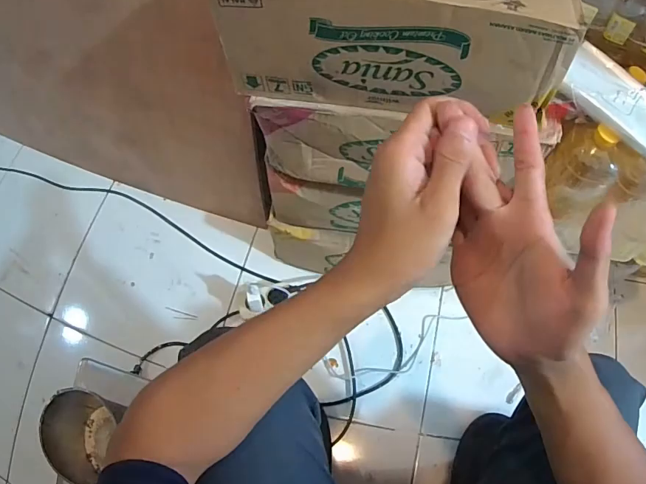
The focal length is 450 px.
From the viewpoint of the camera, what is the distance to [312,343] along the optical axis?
0.281m

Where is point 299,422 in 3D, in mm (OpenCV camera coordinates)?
(-26, 157, 376)

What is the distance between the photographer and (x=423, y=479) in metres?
0.715

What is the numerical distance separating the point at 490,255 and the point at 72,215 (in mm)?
972

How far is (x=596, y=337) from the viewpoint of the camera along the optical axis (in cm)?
80.5

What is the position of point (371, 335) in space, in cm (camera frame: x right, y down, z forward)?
(8.6, 17.6, 83.4)

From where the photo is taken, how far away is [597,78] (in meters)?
0.442

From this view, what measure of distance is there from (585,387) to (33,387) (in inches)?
41.19

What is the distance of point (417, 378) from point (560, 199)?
1.384 ft

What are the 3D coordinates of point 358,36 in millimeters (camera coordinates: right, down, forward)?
(27, -196, 402)

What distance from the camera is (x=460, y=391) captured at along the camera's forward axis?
30.50 inches

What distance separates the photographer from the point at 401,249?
0.249 meters

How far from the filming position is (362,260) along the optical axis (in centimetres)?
25.9

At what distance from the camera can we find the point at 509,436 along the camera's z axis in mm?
414

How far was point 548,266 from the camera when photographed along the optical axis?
0.771 ft
